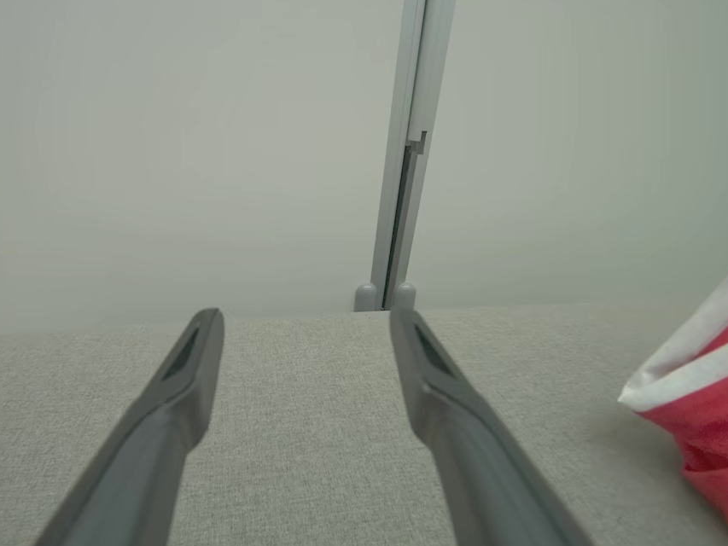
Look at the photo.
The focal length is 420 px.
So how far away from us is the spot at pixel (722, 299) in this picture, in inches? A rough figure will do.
That's 10 in.

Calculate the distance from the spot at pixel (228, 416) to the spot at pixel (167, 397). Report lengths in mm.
217 mm or so.

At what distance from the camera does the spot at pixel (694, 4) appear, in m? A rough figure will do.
Its depth is about 0.68 m.

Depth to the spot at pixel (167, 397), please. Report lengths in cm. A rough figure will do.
It's roughly 7 cm from the lens.

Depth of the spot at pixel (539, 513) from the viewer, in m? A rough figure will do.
The camera is 0.06 m from the spot at pixel (539, 513).

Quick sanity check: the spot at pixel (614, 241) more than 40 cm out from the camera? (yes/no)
Yes.

